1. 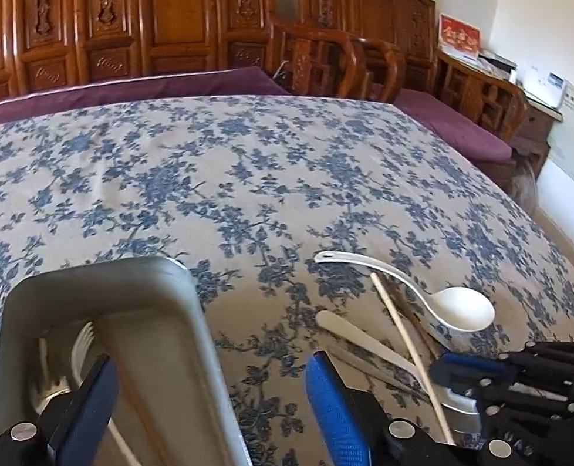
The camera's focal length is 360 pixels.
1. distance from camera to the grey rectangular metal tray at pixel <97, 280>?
Roughly 21.1 centimetres
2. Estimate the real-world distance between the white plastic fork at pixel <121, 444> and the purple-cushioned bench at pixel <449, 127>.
Roughly 119.8 centimetres
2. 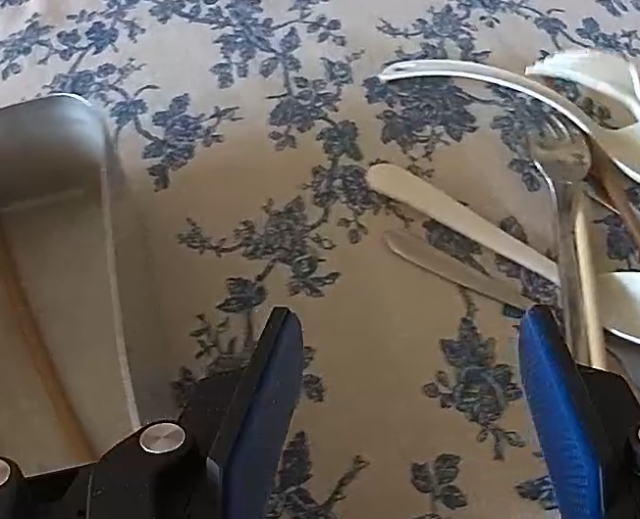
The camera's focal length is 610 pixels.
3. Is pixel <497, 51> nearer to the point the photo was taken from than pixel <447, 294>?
Nope
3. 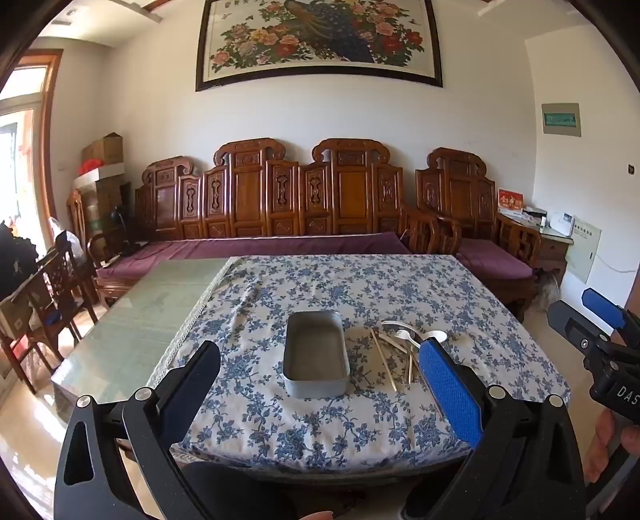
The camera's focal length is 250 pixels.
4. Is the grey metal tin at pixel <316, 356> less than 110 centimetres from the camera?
Yep
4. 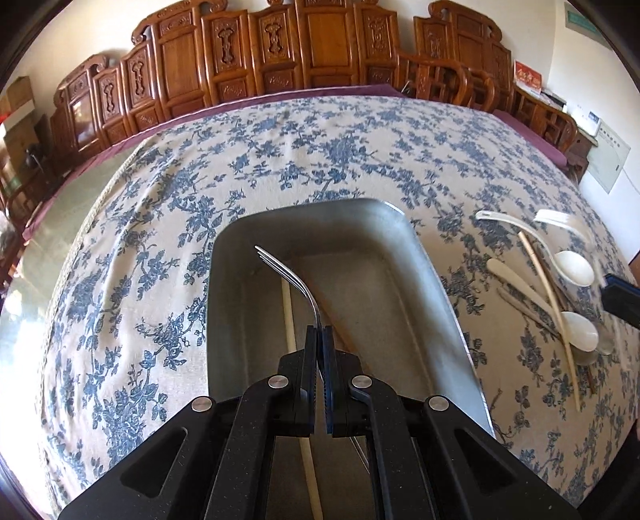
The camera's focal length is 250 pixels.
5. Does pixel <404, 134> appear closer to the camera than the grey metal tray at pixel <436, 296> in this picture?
Nope
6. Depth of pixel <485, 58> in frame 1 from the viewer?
Roughly 153.0 centimetres
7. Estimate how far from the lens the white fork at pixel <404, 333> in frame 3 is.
Roughly 54.5 centimetres
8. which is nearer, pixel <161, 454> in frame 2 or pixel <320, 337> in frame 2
Pixel <161, 454> in frame 2
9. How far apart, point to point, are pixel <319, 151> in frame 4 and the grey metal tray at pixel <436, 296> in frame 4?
Roughly 25.7 centimetres
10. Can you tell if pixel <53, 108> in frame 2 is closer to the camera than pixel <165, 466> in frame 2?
Nope
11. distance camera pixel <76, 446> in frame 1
Roughly 6.2 centimetres
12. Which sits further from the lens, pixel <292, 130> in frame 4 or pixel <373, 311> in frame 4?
Pixel <292, 130> in frame 4
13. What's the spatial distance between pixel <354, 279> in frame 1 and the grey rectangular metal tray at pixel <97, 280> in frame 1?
Roughly 21.3 centimetres
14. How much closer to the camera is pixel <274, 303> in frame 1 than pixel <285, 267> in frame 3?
63.9 centimetres
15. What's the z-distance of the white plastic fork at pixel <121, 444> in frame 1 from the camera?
Roughly 16.9 centimetres
